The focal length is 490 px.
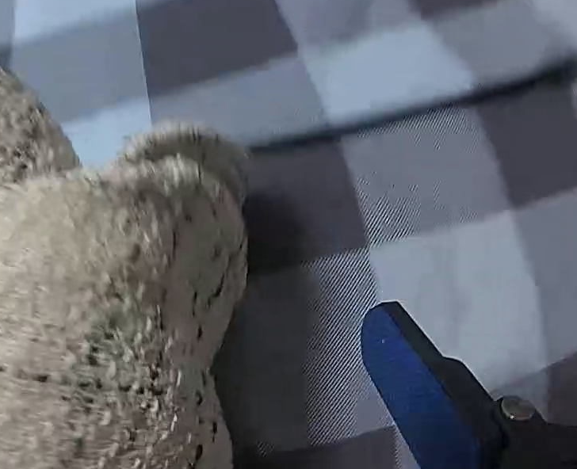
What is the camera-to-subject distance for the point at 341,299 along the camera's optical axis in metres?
0.186

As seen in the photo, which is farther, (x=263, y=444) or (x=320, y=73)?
(x=320, y=73)

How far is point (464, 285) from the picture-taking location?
18.9 cm

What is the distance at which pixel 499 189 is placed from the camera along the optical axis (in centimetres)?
20.2

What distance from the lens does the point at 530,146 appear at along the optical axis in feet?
0.689

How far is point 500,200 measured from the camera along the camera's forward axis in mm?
201

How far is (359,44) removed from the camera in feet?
0.717

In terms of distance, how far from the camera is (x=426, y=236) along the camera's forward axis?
195 mm

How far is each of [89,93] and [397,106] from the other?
144 mm

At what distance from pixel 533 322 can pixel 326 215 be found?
10.1 cm

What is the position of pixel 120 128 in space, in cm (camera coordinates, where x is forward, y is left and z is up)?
(20.3, 7.4, 4.7)

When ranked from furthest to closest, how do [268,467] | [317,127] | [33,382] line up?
[317,127] > [268,467] > [33,382]

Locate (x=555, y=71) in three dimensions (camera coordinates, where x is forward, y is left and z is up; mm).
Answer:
(223, -148, 77)

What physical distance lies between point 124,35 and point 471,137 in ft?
0.583

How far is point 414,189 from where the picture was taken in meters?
0.200

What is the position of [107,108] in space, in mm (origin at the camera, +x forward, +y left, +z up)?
(207, 82, 58)

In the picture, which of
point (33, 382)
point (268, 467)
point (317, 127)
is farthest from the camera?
point (317, 127)

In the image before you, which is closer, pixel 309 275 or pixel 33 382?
pixel 33 382

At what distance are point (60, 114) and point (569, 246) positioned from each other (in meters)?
0.245

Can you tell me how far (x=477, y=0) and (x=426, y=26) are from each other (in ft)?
0.145

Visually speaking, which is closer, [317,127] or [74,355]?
[74,355]

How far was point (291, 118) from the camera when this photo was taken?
0.204 meters

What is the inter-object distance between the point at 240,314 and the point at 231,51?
4.83 inches
